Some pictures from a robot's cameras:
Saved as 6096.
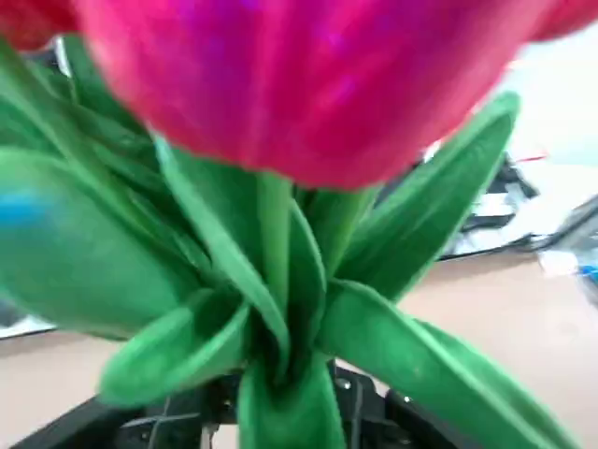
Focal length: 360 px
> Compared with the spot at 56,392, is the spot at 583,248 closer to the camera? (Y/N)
N
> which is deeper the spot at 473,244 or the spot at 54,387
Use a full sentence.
Seen from the camera, of the spot at 473,244 and the spot at 54,387 the further one is the spot at 473,244.
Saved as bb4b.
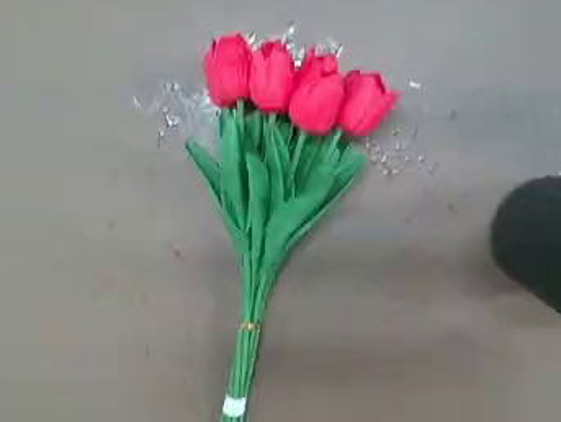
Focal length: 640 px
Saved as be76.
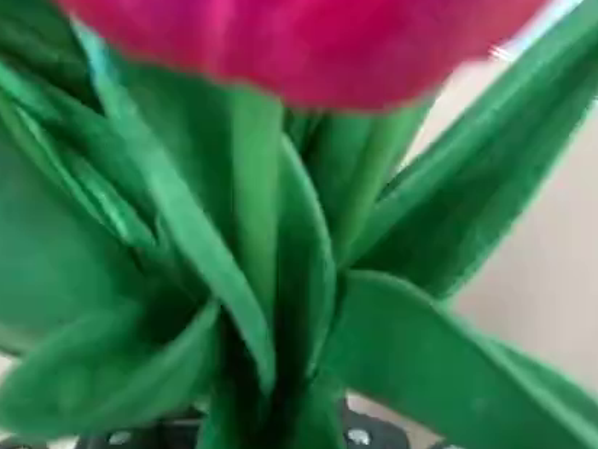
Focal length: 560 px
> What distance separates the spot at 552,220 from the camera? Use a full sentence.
Along the camera's viewing axis, the spot at 552,220 is 51.3 cm out.
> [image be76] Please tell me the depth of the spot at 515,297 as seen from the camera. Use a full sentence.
Relative to the camera, the spot at 515,297 sits at a depth of 49.0 cm.
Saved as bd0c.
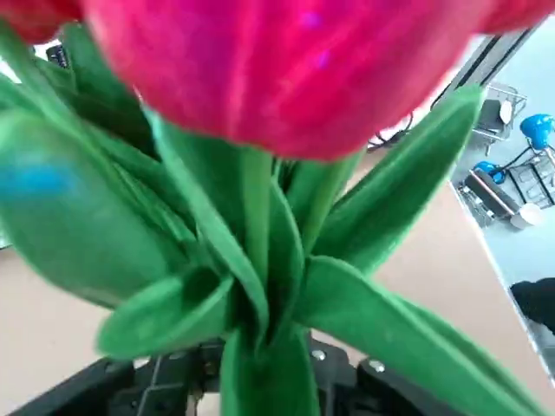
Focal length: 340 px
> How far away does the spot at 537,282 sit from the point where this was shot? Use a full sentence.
The range from the camera to the spot at 537,282 is 137.8 cm.
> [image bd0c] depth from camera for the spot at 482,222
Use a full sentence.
Seen from the camera, the spot at 482,222 lies at a depth of 164.0 cm.
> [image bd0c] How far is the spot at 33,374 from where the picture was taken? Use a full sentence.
The picture puts the spot at 33,374 at a depth of 58.6 cm.
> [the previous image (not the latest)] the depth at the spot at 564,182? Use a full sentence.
The camera is separated from the spot at 564,182 by 52.5 cm.
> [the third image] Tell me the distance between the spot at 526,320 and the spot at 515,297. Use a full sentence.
The actual distance between the spot at 526,320 and the spot at 515,297 is close to 2.1 cm.
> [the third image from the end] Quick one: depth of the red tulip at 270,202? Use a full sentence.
The red tulip at 270,202 sits 51.4 cm from the camera.
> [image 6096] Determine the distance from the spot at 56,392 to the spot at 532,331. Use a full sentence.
The direct distance between the spot at 56,392 and the spot at 532,331 works out to 85.1 cm.
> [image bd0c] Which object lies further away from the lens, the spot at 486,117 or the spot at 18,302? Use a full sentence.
Of the two, the spot at 486,117 and the spot at 18,302, the farther is the spot at 486,117.
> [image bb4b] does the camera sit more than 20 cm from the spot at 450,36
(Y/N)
Y
